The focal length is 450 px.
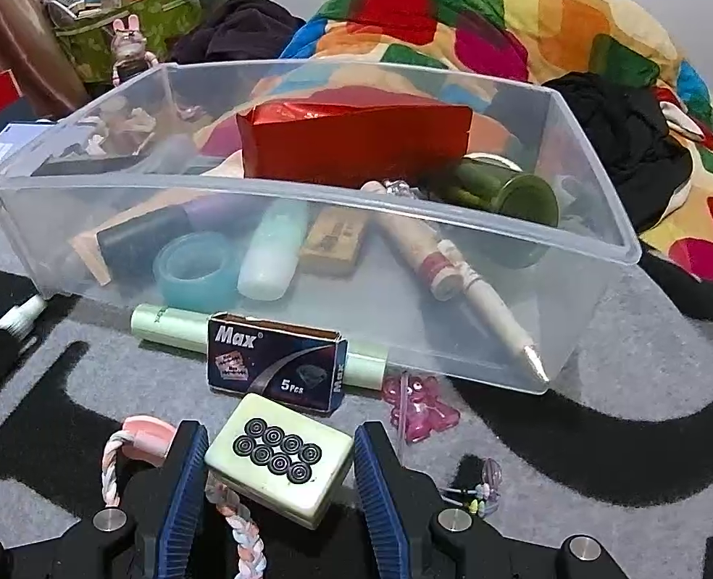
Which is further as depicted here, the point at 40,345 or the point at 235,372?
the point at 40,345

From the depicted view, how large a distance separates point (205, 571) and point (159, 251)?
0.368 feet

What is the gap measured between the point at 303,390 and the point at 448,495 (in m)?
0.061

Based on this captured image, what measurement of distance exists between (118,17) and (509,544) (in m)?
1.855

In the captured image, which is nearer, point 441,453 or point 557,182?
point 441,453

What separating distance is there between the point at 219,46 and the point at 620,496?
98.3cm

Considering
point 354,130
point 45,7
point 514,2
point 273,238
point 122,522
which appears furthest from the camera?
point 45,7

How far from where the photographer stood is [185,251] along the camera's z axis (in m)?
0.150

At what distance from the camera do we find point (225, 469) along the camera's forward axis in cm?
10.4

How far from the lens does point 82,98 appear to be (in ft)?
5.053

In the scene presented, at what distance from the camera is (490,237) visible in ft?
0.391

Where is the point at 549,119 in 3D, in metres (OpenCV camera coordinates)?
(0.111, -0.095, 0.223)

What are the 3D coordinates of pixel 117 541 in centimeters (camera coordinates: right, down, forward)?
(-4.0, 4.4, 6.1)

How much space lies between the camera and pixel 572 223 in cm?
16.9

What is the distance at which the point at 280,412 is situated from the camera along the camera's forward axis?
11.5cm

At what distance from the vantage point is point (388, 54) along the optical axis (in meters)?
0.626

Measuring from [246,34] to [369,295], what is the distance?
0.902m

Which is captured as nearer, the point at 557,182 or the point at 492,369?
the point at 492,369

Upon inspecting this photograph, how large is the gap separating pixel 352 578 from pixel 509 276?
9.9cm

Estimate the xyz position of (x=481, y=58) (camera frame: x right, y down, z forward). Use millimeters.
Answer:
(222, -382, 657)

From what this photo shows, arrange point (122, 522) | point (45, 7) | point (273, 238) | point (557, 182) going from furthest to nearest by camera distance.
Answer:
point (45, 7), point (557, 182), point (273, 238), point (122, 522)

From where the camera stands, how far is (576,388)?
0.165 meters

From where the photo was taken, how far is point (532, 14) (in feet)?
2.114
